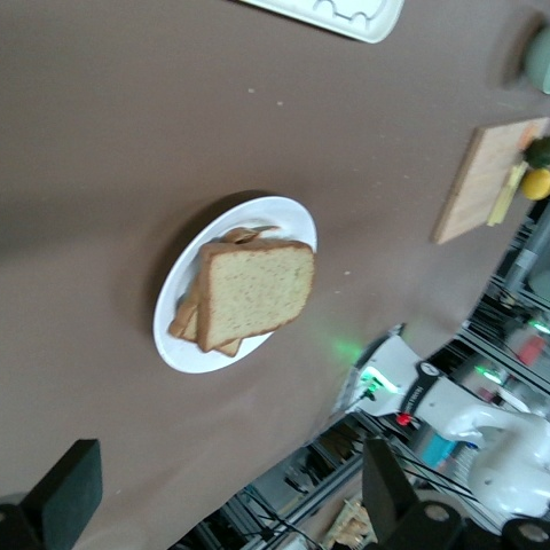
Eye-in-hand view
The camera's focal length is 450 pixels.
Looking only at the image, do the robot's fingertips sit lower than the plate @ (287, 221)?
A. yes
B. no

A.

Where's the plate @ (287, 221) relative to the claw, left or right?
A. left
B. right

B.

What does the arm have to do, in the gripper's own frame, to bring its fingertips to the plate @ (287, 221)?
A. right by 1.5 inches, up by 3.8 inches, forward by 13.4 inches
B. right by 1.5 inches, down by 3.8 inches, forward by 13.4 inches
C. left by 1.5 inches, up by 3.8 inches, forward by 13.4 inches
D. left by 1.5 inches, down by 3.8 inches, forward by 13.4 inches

A.

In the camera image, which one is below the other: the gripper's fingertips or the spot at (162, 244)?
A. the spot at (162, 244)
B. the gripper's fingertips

B.

